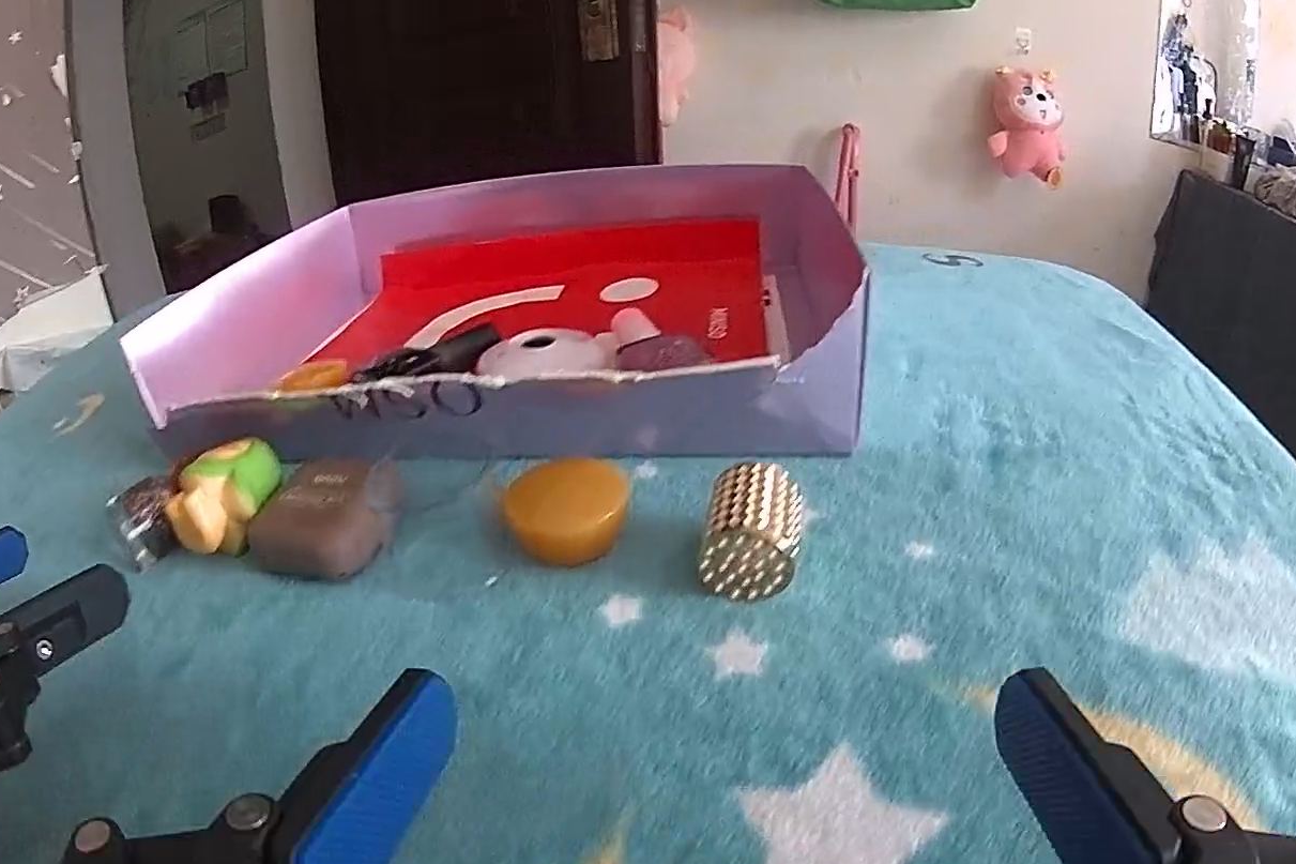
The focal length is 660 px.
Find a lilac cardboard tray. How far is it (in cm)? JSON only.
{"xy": [207, 359], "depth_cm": 24.9}
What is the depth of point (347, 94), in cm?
101.6
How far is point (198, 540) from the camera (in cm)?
16.7
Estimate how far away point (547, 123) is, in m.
0.926
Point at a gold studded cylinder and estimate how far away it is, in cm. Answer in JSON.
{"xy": [753, 528], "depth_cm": 15.9}
